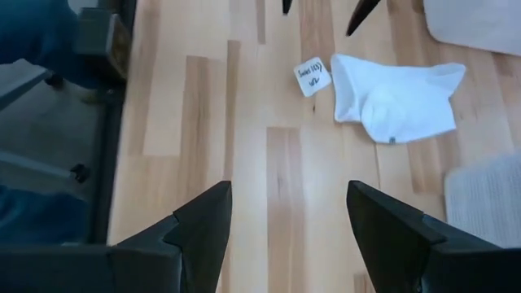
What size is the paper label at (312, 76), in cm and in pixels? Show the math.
True span ≈ 3.6 cm
Edges: (305, 63), (319, 89)
Apparent span = √((319 − 305)² + (89 − 63)²) = 30 px
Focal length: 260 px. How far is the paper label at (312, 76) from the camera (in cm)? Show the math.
Distance from the camera = focal length × true span / apparent span = 260 × 3.6 / 30 = 31.2 cm
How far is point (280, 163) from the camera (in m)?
0.28
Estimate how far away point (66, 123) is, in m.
0.99
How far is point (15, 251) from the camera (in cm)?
3.6
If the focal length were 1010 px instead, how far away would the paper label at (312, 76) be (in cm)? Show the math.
Distance from the camera = focal length × true span / apparent span = 1010 × 3.6 / 30 = 121.2 cm
